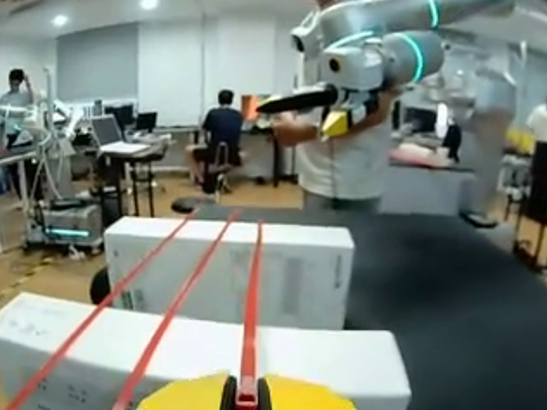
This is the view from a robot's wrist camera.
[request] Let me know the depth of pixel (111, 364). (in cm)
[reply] 17.7 centimetres
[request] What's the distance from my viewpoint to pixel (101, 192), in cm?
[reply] 258.4 centimetres
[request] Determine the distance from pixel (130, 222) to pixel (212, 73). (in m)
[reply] 4.918 metres
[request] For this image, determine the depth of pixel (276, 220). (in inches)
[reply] 32.0 inches
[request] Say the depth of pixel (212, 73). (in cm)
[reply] 491.4 centimetres
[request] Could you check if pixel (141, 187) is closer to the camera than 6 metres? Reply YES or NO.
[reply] YES
